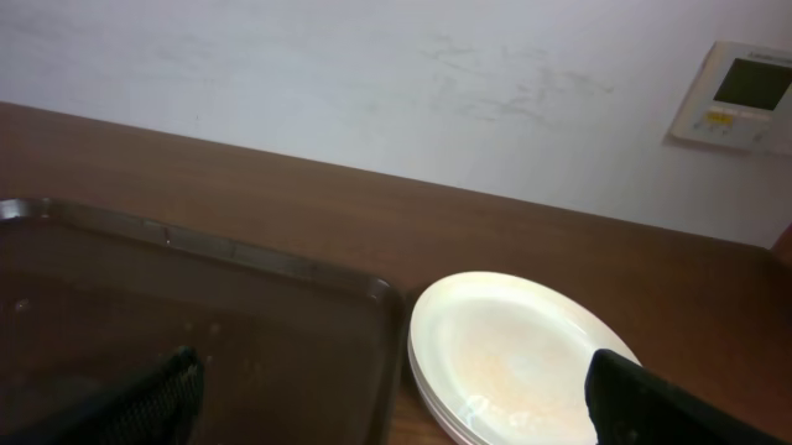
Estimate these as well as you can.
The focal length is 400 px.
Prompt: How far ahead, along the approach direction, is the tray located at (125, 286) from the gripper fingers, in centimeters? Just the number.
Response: 20.5

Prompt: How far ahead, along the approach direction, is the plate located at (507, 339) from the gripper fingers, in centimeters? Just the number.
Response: 20.3

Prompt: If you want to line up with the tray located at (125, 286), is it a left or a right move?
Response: left

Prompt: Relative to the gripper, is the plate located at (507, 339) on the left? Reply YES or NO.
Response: NO

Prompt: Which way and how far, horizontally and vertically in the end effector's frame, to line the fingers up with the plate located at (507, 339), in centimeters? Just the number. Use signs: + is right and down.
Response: [9.9, 16.7]

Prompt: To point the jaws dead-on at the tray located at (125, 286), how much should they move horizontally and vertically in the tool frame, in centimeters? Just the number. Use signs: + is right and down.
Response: [-22.3, 11.5]

